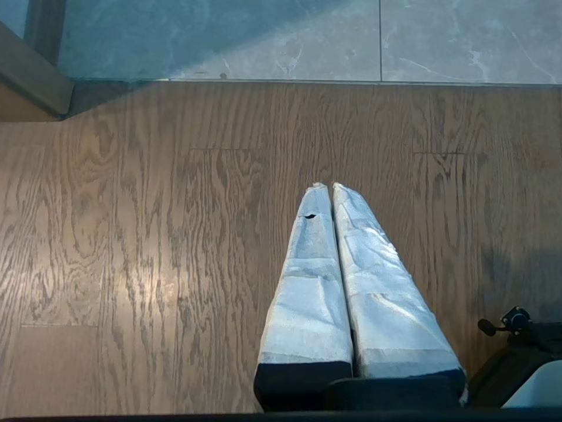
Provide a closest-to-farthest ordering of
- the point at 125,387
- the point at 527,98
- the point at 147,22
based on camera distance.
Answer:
1. the point at 125,387
2. the point at 527,98
3. the point at 147,22

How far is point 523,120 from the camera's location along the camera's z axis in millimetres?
662

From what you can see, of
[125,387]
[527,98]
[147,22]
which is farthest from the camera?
[147,22]

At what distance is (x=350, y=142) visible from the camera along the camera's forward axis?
673 millimetres

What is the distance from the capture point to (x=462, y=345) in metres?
0.599

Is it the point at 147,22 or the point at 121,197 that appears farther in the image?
the point at 147,22

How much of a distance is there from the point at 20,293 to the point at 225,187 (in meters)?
0.386

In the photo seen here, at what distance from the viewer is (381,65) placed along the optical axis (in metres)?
0.697

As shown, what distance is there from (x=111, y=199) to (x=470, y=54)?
70.0 centimetres

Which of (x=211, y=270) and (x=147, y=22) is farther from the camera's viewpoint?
(x=147, y=22)

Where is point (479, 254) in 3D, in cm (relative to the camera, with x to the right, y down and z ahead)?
(33.3, 7.3, 62.5)

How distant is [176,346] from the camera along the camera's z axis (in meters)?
0.621

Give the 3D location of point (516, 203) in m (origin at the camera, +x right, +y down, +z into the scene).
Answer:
(0.404, -0.013, 0.636)

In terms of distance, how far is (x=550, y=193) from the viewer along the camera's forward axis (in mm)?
636

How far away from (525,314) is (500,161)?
0.959 feet

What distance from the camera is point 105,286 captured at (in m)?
0.646

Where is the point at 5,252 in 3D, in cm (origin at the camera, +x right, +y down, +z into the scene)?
(-47.2, 7.2, 66.7)

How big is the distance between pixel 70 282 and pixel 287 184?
402 millimetres

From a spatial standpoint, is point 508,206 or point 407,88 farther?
point 407,88

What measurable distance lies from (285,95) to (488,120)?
0.366 meters

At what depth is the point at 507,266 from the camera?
619 millimetres

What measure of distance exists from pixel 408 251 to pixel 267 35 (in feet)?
1.554

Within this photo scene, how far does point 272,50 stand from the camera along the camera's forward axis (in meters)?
0.716
